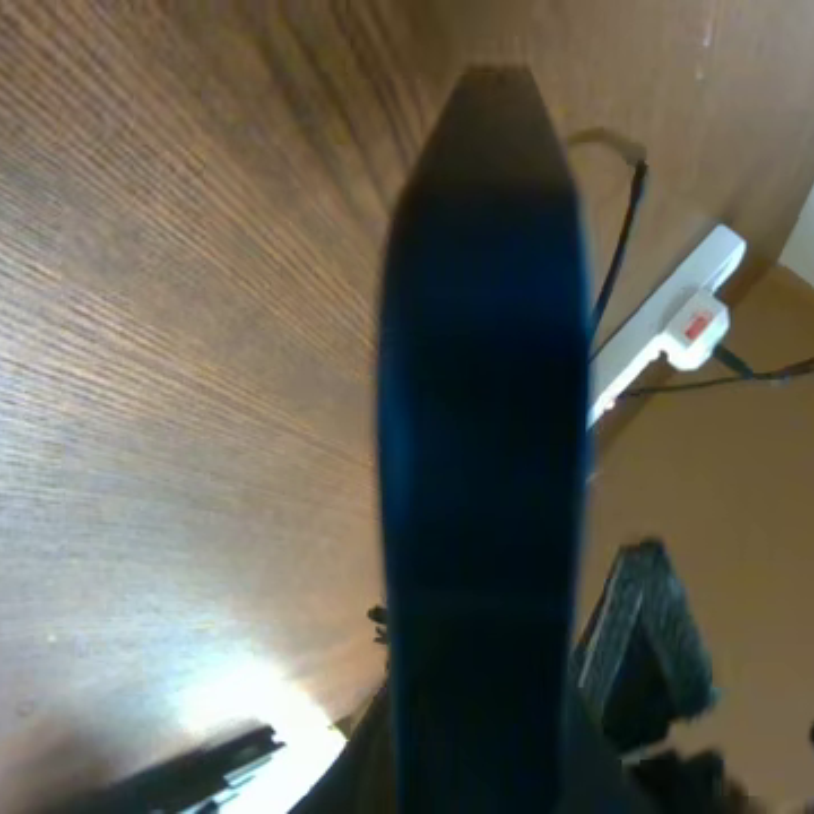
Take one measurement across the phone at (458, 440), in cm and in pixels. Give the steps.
True size ≈ 1.5 cm
Endpoints: (376, 437), (586, 445)
Size in the image = √((586 − 376)² + (445 − 437)²) = 210 px
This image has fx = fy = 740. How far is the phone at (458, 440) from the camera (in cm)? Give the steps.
Distance = focal length × true size / size in the image = 740 × 1.5 / 210 = 5.3 cm
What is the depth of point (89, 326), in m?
0.171
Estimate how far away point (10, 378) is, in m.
0.164
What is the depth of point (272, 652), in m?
0.461
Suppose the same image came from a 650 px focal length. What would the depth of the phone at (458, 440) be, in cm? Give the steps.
Distance = focal length × true size / size in the image = 650 × 1.5 / 210 = 4.6 cm
